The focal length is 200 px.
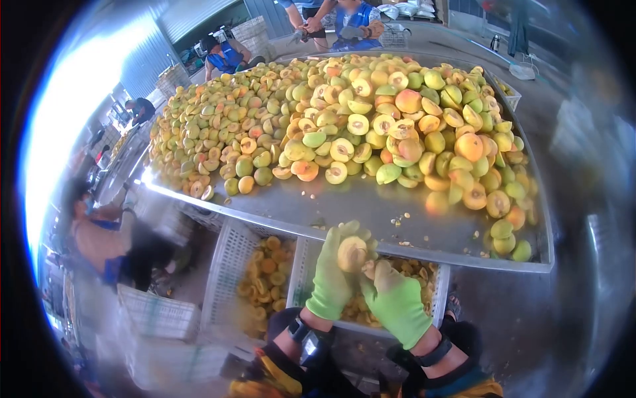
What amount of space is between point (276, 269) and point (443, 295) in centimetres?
62.5

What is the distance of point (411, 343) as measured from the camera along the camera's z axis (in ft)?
0.753

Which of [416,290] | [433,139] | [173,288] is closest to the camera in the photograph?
[416,290]

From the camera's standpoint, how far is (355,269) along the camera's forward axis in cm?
31.1

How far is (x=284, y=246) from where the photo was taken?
0.832 m

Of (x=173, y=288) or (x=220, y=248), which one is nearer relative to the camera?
(x=220, y=248)

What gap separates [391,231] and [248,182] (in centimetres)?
45.0

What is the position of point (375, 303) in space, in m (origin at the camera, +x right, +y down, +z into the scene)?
(0.054, 0.140, 0.265)

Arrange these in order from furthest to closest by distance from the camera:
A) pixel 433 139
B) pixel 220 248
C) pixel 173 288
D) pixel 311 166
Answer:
pixel 173 288, pixel 220 248, pixel 311 166, pixel 433 139

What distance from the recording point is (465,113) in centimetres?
41.5

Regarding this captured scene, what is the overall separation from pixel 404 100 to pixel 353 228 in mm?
352

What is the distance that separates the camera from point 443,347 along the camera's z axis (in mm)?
216

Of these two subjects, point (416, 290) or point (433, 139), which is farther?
point (433, 139)

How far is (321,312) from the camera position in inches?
10.88

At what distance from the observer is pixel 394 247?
1.299 feet

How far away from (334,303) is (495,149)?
55.0 centimetres

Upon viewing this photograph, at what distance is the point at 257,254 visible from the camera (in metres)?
0.799

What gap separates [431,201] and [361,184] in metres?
0.196

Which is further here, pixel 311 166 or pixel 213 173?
pixel 213 173

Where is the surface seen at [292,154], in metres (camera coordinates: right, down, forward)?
(-0.120, -0.135, 0.522)

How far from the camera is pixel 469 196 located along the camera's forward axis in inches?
16.59

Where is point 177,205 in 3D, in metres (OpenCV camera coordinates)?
(-0.860, -0.004, 0.847)

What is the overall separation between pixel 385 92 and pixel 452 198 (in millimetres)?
312
